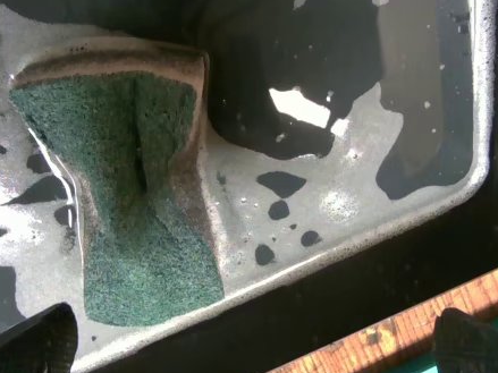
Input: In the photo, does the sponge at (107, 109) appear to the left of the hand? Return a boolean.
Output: true
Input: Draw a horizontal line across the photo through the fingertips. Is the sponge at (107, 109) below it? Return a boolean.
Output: False.
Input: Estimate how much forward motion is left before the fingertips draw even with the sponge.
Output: That'd be 23 mm.
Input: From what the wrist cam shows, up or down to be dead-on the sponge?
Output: Shift up, then it points at the sponge.
